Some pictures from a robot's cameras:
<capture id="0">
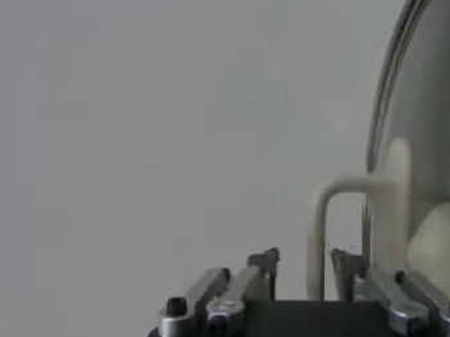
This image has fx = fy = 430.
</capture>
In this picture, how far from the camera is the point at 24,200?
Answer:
55.4 centimeters
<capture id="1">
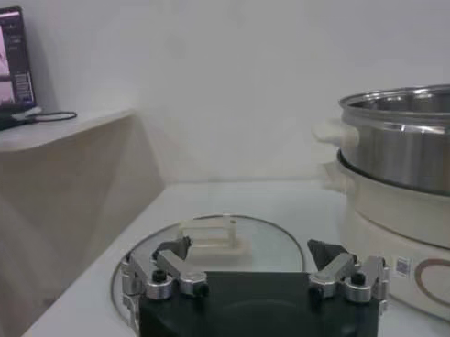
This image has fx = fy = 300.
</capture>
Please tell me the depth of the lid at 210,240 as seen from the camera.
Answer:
43.0 centimeters
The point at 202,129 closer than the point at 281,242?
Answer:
No
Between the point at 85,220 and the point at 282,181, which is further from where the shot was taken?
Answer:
The point at 85,220
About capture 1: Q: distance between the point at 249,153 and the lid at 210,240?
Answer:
36.4 centimeters
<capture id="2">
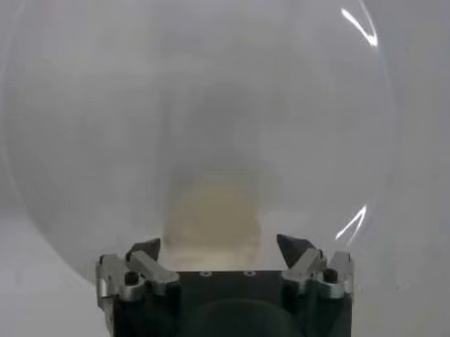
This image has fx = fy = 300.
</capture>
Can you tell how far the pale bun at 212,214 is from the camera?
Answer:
25.4 centimeters
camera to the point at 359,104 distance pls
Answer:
27.9 centimeters
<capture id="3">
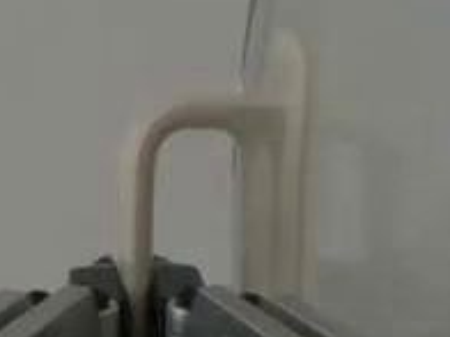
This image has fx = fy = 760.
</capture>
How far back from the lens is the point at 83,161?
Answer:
58.2 centimeters
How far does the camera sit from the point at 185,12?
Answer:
56.2 centimeters
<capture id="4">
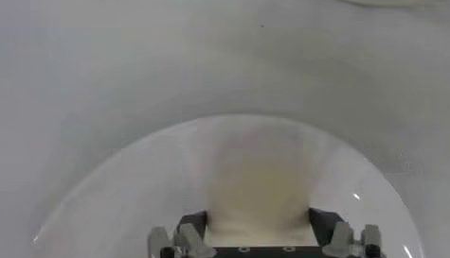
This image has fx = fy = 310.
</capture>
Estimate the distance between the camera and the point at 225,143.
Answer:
22.0 centimeters
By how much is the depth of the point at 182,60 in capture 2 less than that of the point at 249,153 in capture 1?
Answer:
51.7 centimeters
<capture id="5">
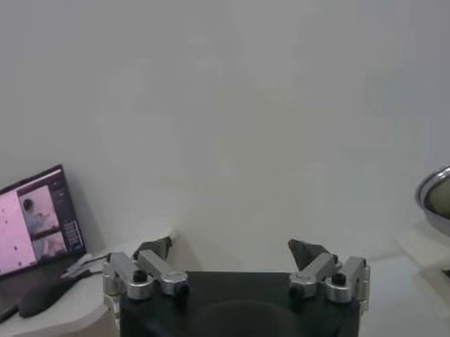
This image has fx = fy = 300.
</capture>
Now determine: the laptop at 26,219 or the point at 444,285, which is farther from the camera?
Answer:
The laptop at 26,219
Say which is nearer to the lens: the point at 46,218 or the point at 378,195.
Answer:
The point at 378,195
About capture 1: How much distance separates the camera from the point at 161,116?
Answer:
77.2 centimeters
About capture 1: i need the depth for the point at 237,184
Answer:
76.0 centimeters
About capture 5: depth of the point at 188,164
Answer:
72.6 centimeters
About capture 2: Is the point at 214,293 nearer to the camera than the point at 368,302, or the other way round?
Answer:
The point at 214,293
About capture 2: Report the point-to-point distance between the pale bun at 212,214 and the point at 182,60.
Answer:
12.7 centimeters
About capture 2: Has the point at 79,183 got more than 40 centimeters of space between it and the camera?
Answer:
No
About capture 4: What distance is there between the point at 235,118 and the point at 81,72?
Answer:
11.6 centimeters
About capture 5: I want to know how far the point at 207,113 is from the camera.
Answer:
69.8 centimeters
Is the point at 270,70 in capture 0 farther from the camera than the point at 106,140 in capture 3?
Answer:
No
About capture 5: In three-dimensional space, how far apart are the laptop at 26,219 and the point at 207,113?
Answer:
59.6 centimeters
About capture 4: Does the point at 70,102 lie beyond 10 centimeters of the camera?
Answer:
Yes
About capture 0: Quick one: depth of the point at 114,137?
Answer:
53.5 centimeters
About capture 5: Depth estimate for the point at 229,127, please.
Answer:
69.2 centimeters
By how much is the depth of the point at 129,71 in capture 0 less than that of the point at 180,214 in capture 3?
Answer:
7.9 centimeters
